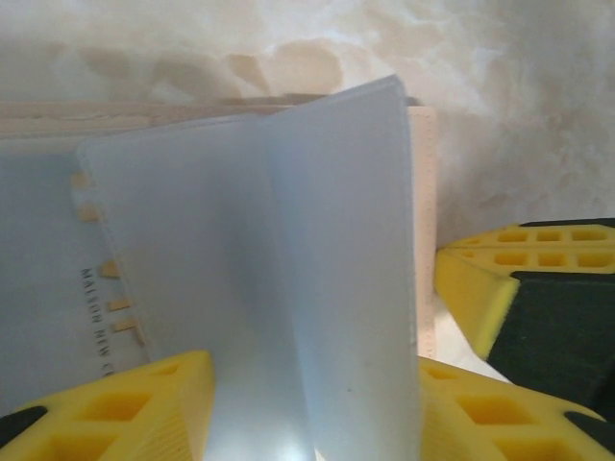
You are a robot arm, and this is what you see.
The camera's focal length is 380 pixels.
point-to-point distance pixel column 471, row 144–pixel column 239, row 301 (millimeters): 122
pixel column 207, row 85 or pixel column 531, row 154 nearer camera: pixel column 207, row 85
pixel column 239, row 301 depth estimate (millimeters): 108
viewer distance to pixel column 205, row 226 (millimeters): 102
